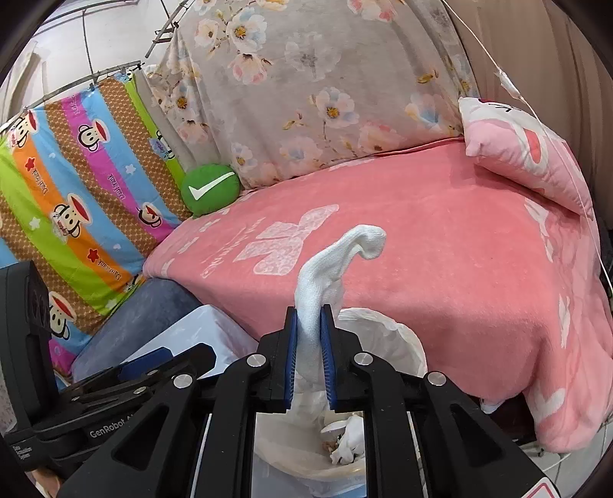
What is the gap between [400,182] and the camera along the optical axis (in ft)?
1.89

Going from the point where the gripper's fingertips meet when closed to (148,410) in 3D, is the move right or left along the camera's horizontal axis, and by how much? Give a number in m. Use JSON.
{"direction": "left", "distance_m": 0.050}

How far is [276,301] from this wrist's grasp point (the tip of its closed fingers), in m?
0.33

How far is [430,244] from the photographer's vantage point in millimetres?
355

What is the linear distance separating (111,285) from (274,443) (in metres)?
1.11

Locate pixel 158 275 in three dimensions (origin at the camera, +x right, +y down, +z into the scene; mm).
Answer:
(-676, 79, 918)

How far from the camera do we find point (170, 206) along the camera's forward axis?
116.3 centimetres

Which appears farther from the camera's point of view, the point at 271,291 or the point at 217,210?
the point at 217,210

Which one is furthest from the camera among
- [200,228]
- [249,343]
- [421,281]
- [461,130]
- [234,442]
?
[200,228]

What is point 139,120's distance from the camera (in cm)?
90.7

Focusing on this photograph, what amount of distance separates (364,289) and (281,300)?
0.17 m

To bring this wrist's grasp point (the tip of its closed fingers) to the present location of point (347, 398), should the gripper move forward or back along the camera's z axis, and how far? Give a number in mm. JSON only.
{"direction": "back", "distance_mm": 63}

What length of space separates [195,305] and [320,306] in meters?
0.90

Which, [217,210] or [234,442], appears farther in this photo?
[217,210]

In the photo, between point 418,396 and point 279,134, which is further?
point 279,134

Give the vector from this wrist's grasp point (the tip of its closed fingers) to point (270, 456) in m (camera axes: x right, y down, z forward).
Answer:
(-0.045, 0.193, 0.071)

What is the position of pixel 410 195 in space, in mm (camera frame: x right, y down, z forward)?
(237, -144, 500)

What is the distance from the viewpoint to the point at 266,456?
0.659ft

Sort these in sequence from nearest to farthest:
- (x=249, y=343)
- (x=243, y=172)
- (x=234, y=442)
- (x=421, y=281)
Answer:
(x=234, y=442)
(x=421, y=281)
(x=249, y=343)
(x=243, y=172)

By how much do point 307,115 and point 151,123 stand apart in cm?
92.9

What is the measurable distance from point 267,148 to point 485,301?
1061mm

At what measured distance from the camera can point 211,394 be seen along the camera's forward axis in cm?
6.7

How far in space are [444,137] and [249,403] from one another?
0.90 meters

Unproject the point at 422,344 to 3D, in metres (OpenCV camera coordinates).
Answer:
(0.165, 0.125, 0.297)

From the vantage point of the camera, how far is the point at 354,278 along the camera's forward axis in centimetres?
37.4

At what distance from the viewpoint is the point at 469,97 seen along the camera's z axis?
1.568 feet

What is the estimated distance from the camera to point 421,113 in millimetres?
633
